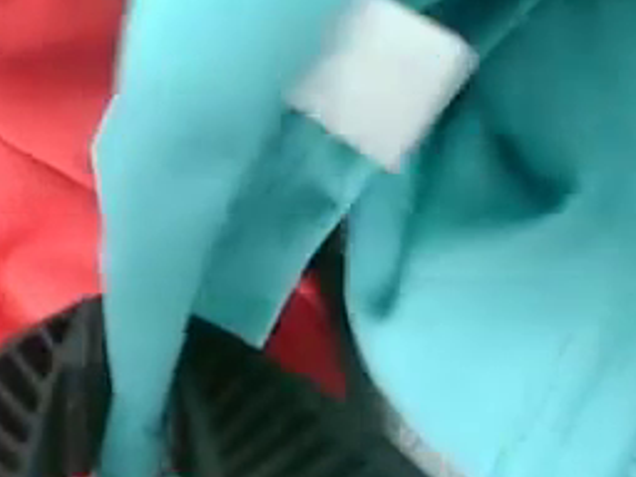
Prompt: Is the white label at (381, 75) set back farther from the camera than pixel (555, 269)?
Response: No

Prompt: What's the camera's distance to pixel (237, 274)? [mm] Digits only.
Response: 135

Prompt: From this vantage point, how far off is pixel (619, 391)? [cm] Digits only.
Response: 16.8

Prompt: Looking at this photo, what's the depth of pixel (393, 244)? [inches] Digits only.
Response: 6.6

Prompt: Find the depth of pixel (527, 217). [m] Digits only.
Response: 0.159

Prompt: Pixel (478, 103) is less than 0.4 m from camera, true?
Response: Yes

